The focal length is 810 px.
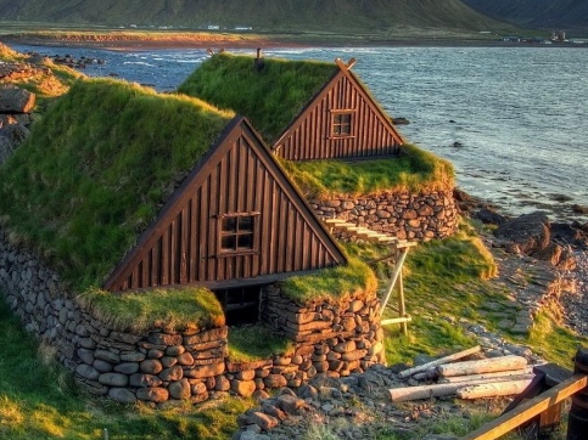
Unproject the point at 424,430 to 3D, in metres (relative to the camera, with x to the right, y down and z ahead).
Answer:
(2.15, 3.54, 14.04)

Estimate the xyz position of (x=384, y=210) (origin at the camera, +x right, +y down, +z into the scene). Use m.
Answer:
(3.33, -0.35, 31.06)

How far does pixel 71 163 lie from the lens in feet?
70.7

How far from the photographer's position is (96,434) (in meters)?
15.2

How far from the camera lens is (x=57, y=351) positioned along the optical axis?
17.5 metres

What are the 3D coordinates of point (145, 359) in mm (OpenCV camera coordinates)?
(-3066, 2875, 16559)

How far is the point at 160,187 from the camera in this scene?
59.1ft

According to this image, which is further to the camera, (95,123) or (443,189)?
(443,189)

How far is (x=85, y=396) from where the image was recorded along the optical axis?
16500 millimetres

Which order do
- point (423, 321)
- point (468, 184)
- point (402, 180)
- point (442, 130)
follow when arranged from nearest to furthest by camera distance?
point (423, 321)
point (402, 180)
point (468, 184)
point (442, 130)

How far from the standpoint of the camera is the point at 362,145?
108ft

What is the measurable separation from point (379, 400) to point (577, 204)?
40372 mm

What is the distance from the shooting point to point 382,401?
1497 cm

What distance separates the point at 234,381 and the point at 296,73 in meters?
17.9

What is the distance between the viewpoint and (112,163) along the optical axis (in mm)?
19892

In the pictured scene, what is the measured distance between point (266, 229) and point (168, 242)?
2.42 metres

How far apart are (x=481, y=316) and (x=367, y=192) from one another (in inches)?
256

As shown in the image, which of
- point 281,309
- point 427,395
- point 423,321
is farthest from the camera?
point 423,321

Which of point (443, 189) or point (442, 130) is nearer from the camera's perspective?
point (443, 189)

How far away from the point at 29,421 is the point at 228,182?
6558 millimetres

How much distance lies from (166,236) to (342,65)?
15.9 m

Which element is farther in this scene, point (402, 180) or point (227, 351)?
point (402, 180)

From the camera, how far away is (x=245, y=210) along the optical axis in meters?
18.3
